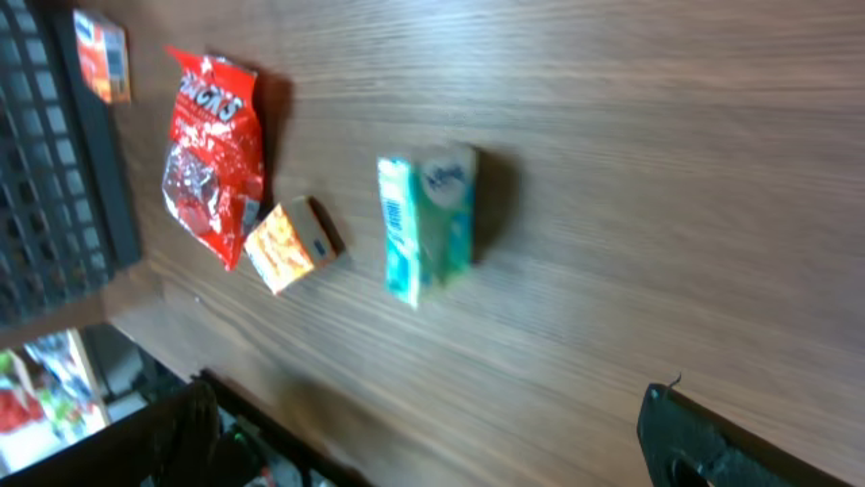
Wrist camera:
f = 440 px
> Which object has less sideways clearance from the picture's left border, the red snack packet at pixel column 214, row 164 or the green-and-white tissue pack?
the red snack packet
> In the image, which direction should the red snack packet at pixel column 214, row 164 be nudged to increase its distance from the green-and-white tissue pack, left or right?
left
